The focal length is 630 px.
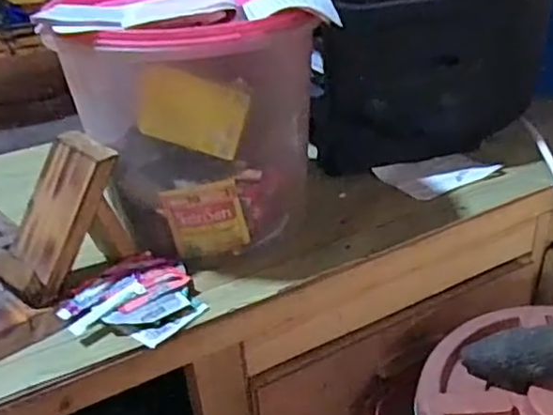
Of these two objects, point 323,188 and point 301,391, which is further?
point 323,188

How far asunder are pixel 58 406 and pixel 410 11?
21.07 inches

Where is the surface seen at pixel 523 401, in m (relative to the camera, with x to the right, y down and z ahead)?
(0.237, 0.185, 0.572)

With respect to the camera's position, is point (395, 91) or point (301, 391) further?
point (395, 91)

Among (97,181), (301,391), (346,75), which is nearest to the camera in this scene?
(97,181)

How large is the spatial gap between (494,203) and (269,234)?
0.27 meters

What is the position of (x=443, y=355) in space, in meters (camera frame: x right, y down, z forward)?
(0.170, 0.150, 0.618)

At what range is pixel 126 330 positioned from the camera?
0.57 m

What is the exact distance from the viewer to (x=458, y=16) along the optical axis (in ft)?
2.35

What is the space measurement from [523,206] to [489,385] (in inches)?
10.00

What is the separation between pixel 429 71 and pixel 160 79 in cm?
32.3

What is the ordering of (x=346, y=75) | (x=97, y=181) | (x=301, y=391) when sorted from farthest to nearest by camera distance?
(x=346, y=75) → (x=301, y=391) → (x=97, y=181)

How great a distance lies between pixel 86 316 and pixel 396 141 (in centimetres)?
42.0

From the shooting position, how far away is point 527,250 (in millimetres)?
776

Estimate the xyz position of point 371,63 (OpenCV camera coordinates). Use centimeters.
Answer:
(11.0, -16.2, 73.6)

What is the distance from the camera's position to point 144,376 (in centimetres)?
55.8

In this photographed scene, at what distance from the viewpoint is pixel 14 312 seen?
58.1 centimetres

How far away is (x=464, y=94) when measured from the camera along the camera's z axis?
2.477 feet

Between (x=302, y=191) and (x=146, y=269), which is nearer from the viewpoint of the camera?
(x=146, y=269)

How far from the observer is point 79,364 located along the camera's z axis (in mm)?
542

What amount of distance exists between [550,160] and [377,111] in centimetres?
23.4

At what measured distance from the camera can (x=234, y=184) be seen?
24.30 inches

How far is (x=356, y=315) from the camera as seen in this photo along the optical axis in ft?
2.17
